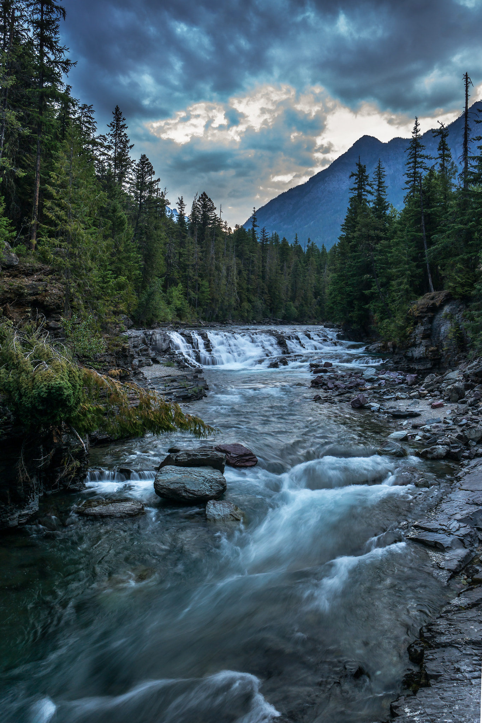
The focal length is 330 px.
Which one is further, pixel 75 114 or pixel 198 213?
pixel 198 213

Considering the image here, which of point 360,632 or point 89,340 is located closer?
point 360,632

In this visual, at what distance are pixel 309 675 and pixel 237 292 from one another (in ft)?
217

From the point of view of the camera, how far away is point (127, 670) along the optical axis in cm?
384

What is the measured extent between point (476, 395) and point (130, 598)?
1290 cm

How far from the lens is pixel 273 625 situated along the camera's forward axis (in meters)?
4.27

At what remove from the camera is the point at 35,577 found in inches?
193

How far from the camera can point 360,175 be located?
42594mm

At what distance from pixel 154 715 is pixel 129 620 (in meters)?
1.31

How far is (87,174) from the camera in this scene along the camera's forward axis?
1858cm

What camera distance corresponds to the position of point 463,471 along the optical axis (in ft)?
24.8

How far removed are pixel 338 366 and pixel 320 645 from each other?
2330 centimetres

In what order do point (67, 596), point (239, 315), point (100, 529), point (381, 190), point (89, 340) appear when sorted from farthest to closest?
point (239, 315) > point (381, 190) > point (89, 340) > point (100, 529) > point (67, 596)

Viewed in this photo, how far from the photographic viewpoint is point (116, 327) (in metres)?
16.1

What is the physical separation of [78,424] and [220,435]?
19.5ft

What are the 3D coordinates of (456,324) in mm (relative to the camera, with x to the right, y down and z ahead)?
(12580, -2172, 19016)

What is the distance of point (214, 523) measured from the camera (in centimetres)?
644

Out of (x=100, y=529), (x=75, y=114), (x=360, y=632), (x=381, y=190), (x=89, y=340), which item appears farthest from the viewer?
(x=381, y=190)

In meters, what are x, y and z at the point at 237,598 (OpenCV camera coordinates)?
(-0.06, 3.58, 4.93)

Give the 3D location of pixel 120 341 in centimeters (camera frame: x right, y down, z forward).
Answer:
(-553, -90, 1498)

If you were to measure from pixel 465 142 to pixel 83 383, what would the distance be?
101ft

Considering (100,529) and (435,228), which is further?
(435,228)

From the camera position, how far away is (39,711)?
3.36 meters
